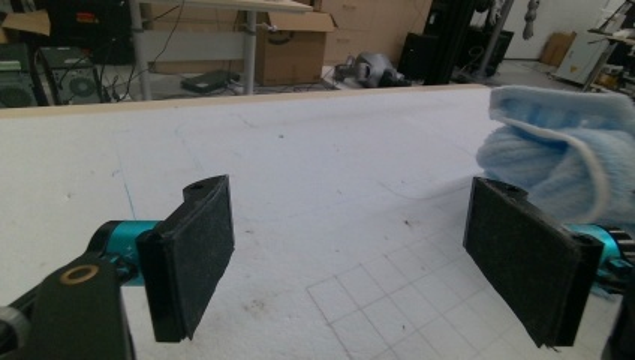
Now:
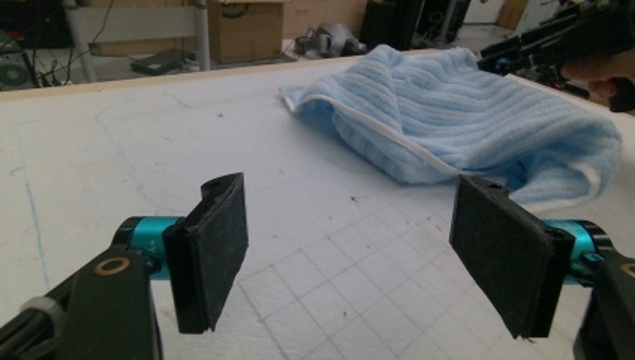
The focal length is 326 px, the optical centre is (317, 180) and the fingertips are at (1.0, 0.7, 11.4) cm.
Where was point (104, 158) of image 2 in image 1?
[184, 167]
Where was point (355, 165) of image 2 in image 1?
[408, 192]
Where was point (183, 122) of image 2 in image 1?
[249, 140]
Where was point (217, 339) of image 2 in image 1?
[292, 336]
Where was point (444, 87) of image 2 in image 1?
[489, 123]
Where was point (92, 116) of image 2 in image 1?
[172, 129]
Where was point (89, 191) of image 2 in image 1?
[174, 195]
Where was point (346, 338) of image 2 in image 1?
[406, 349]
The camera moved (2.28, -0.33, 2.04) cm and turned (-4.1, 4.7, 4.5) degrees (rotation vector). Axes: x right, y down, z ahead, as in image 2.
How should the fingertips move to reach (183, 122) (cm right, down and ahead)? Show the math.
In image 1: (249, 140)
Lens distortion: small
With the camera's turn undone = (249, 140) rotated by (4.1, -4.7, -4.5) degrees = (216, 122)
Parallax in x = 216 - 183 = 33 px
Pixels from centre = 216 - 317 = -101 px
Depth = (focal length × move right - pixels from centre × move ahead) / parallax = (326 × 2.28 - (-101) × 2.04) / 33 = (743.28 - (-206.04)) / 33 = 949.32 / 33 = 28.8 cm
Right of the camera = (x - centre x) × depth / focal length = (183 - 317) × 28.8 / 326 = -11.8 cm
Down from the camera = (y - centre y) × depth / focal length = (122 - 180) × 28.8 / 326 = -5.1 cm
Offset = (right, down, depth) - fingertips = (-11.8, -5.1, 28.8) - (1.0, 0.7, 11.4) = (-12.8, -5.8, 17.4) cm
Between the fingers? no
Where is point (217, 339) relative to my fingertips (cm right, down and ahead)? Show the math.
In image 1: (292, 336)
Lens distortion: small
With the camera's turn undone = (292, 336) rotated by (4.1, -4.7, -4.5) degrees = (277, 312)
Parallax in x = 277 - 217 = 60 px
Pixels from centre = 277 - 317 = -40 px
Depth = (focal length × move right - pixels from centre × move ahead) / parallax = (326 × 2.28 - (-40) × 2.04) / 60 = (743.28 - (-81.6)) / 60 = 824.88 / 60 = 13.7 cm
Right of the camera = (x - centre x) × depth / focal length = (217 - 317) × 13.7 / 326 = -4.2 cm
Down from the camera = (y - centre y) × depth / focal length = (339 - 180) × 13.7 / 326 = 6.7 cm
Offset = (right, down, depth) - fingertips = (-4.2, 6.7, 13.7) - (1.0, 0.7, 11.4) = (-5.2, 6.0, 2.3) cm
Between the fingers? no
